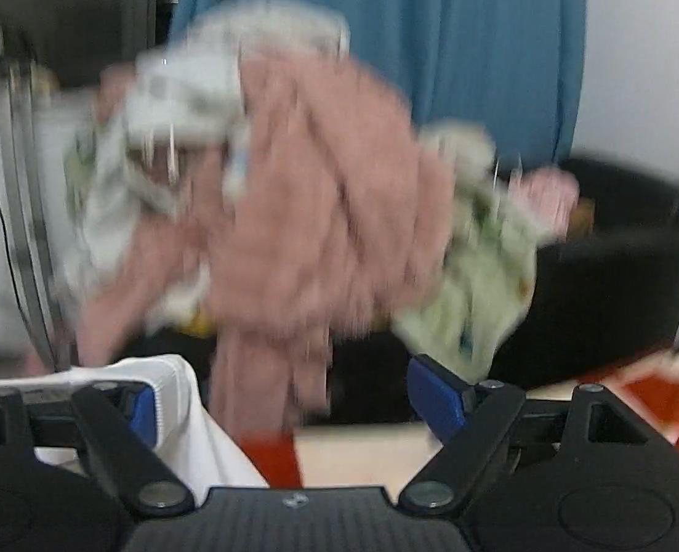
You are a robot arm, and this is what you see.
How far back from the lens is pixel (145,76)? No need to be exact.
about 84 centimetres
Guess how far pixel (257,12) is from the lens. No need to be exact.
about 94 centimetres
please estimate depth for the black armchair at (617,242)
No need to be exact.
about 88 centimetres
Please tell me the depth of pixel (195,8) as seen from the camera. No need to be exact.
about 105 centimetres
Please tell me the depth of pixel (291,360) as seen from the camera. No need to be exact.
about 86 centimetres
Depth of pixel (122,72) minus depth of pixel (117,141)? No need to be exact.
about 39 centimetres
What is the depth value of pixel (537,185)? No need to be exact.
about 125 centimetres
